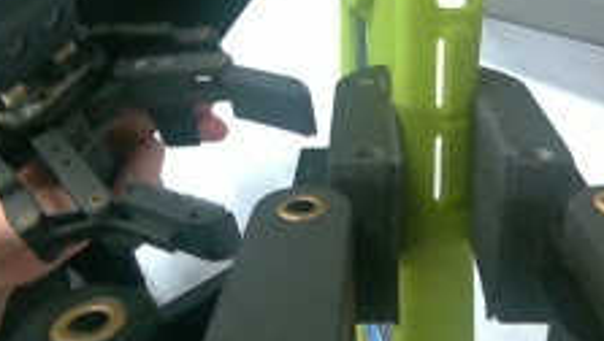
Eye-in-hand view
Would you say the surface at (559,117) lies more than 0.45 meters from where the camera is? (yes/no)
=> no
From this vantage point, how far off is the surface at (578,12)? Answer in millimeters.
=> The camera is 223 millimeters from the surface at (578,12).
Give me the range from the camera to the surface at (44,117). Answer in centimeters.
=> Roughly 23.6 centimeters from the viewpoint.
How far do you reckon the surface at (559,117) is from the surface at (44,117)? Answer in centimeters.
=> Roughly 20.8 centimeters in a straight line.
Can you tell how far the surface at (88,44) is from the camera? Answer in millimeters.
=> 257 millimeters or so.
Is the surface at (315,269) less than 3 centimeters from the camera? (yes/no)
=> no
